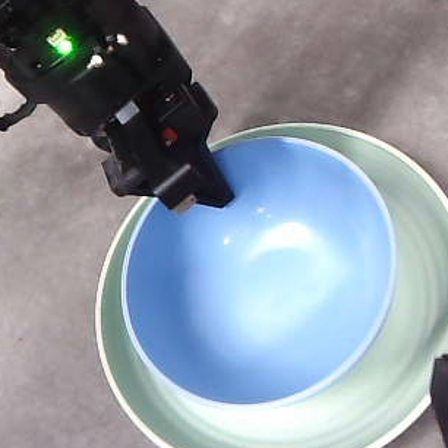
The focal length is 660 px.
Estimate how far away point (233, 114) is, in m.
0.448
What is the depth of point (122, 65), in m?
0.285
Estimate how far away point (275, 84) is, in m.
0.447
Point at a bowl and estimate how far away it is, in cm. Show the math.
Location: (258, 273)
Edges: (259, 138), (259, 403)
Apparent span = 403 - 138 = 265 px
Actual span: about 13.8 cm
Distance from the camera = focal length * actual span / apparent span = 660 * 13.8 / 265 = 34.4 cm
